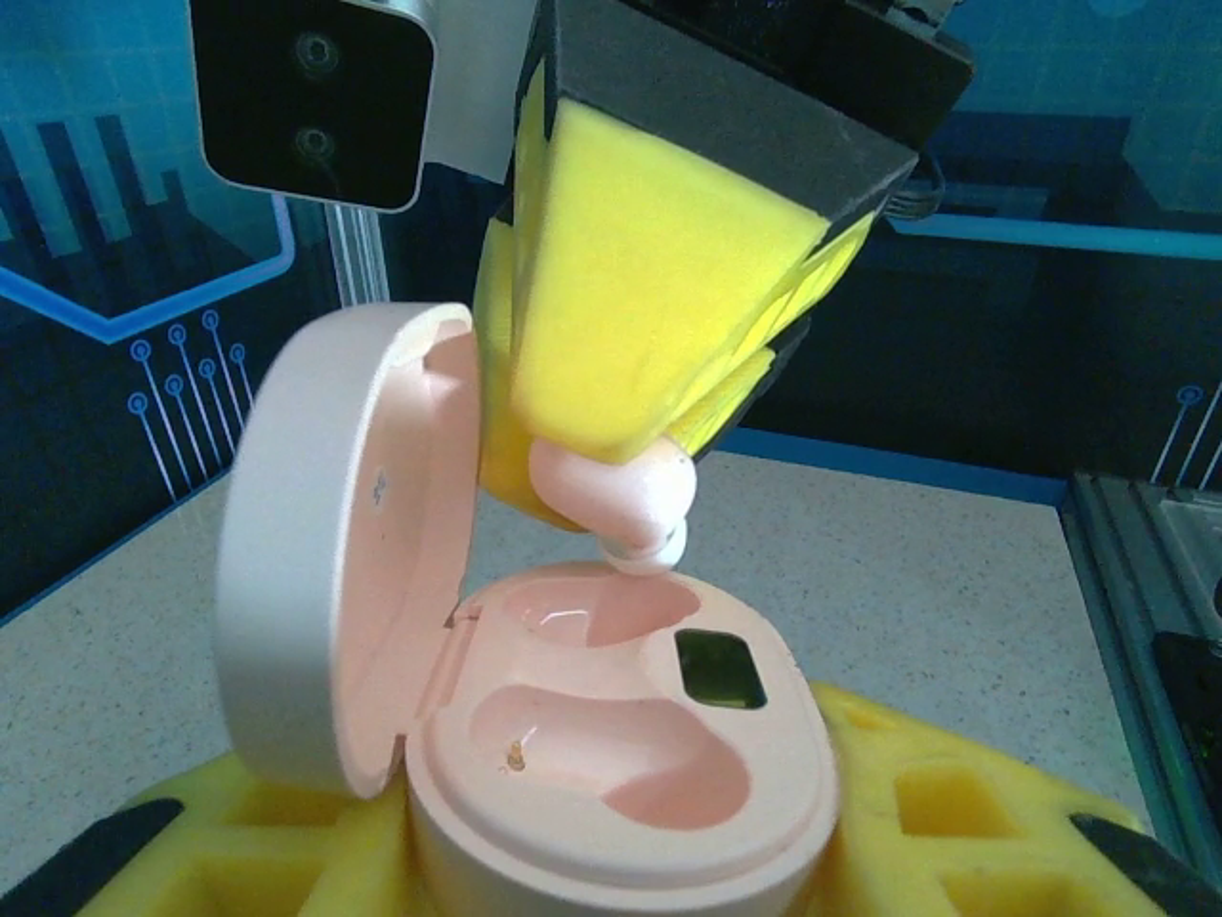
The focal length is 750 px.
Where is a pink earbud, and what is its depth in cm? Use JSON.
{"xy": [611, 493], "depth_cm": 8.5}
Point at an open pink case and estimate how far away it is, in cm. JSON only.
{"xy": [611, 814], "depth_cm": 5.6}
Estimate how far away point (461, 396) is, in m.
0.09
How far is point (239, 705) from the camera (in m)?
0.05
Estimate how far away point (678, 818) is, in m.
0.06
